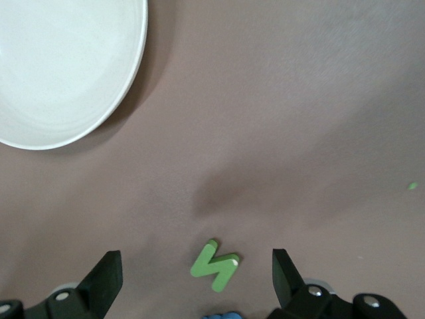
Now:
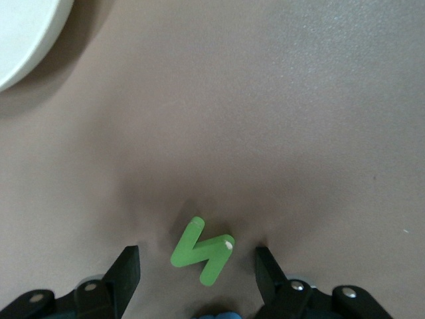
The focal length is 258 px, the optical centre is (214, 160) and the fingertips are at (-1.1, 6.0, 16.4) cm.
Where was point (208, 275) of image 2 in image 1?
[218, 284]
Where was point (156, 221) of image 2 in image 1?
[180, 242]
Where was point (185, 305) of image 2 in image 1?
[198, 306]
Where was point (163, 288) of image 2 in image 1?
[182, 292]
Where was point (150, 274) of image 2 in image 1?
[172, 282]
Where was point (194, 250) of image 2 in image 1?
[209, 265]
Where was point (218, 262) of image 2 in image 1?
[226, 274]
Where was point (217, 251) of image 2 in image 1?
[226, 266]
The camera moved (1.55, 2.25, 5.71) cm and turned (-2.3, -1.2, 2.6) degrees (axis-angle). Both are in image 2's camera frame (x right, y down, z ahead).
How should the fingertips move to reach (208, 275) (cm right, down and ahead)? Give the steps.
In image 1: (218, 284)
Lens distortion: small
With the camera's turn undone = (218, 284) rotated by (2.3, 1.2, -2.6) degrees = (229, 271)
Disparity in x = 229 - 208 = 21 px
Pixels from centre = 229 - 214 = 15 px
Depth = (focal length * move right - pixels from centre * move ahead) / disparity = (258 * 1.55 - 15 * 5.71) / 21 = (399.9 - 85.65) / 21 = 314.25 / 21 = 15.0 cm
Right of the camera = (x - centre x) * depth / focal length = (208 - 214) * 15.0 / 258 = -0.3 cm
Down from the camera = (y - centre y) * depth / focal length = (275 - 160) * 15.0 / 258 = 6.7 cm
Offset = (right, down, depth) - fingertips = (-0.3, 6.7, 15.0) - (-1.1, 6.0, 16.4) = (0.8, 0.7, -1.4) cm
Between the fingers? yes
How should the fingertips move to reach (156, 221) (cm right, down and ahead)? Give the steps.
In image 1: (180, 242)
Lens distortion: small
With the camera's turn undone = (180, 242) rotated by (2.3, 1.2, -2.6) degrees = (189, 232)
Disparity in x = 189 - 156 = 33 px
Pixels from centre = 189 - 214 = -25 px
Depth = (focal length * move right - pixels from centre * move ahead) / disparity = (258 * 1.55 - (-25) * 5.71) / 33 = (399.9 - (-142.75)) / 33 = 542.65 / 33 = 16.4 cm
Right of the camera = (x - centre x) * depth / focal length = (156 - 214) * 16.4 / 258 = -3.7 cm
Down from the camera = (y - centre y) * depth / focal length = (221 - 160) * 16.4 / 258 = 3.9 cm
Offset = (right, down, depth) - fingertips = (-3.7, 3.9, 16.4) - (-1.1, 6.0, 16.4) = (-2.6, -2.1, 0.0) cm
Between the fingers? no
